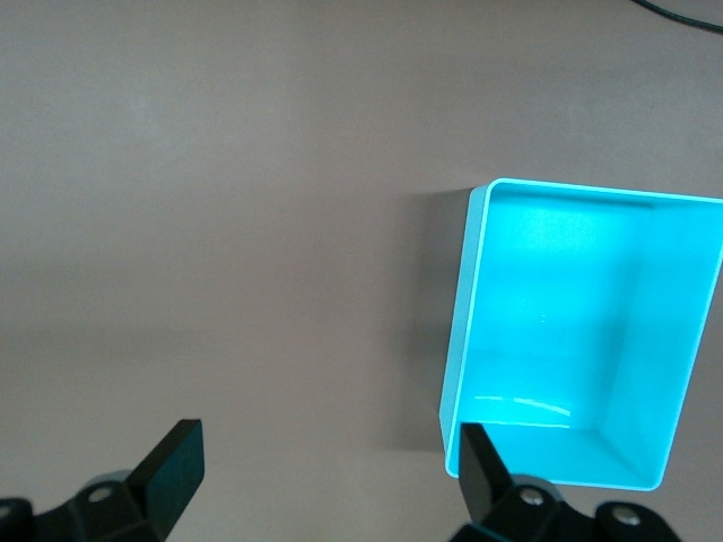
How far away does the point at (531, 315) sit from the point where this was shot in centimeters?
roughly 54.2 cm

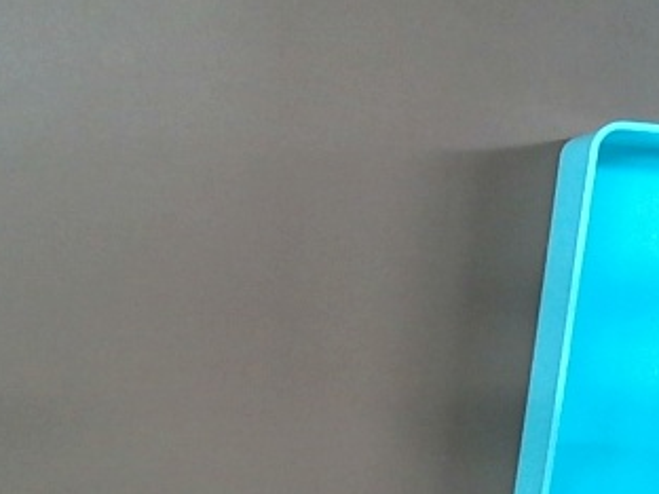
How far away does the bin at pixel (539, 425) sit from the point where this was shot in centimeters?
roughly 46.8 cm

